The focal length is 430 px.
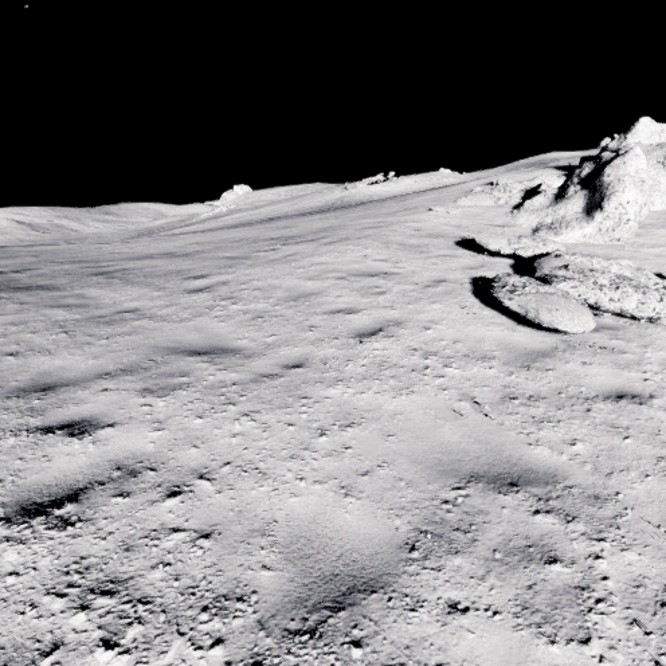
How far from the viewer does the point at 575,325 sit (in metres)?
5.63

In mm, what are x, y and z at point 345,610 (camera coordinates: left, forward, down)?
(-86, 2534, 1601)

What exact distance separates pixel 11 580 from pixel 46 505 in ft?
2.05

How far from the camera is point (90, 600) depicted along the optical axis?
104 inches

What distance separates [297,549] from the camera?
2.92m

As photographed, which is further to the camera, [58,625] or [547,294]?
[547,294]

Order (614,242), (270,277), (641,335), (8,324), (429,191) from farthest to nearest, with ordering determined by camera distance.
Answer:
(429,191)
(614,242)
(270,277)
(8,324)
(641,335)

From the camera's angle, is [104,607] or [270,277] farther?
[270,277]

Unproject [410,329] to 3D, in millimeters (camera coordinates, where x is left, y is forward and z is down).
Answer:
(-1166, 6286, -60)

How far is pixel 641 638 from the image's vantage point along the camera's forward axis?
232 centimetres

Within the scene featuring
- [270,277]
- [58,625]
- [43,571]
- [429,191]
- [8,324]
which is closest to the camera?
[58,625]

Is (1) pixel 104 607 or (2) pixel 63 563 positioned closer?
(1) pixel 104 607

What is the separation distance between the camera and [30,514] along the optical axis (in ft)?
10.7

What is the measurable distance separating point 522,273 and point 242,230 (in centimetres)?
1188

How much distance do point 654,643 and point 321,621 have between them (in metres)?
1.86

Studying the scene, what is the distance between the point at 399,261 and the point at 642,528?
293 inches

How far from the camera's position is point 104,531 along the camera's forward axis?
310 cm

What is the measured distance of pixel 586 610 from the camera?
248cm

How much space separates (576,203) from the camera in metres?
11.9

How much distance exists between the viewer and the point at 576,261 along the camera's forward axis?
26.0 ft

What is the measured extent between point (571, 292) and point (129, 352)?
272 inches

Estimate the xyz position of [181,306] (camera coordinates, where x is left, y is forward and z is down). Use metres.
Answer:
(2.66, 7.95, -0.49)

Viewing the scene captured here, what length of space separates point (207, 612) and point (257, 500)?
0.86 meters
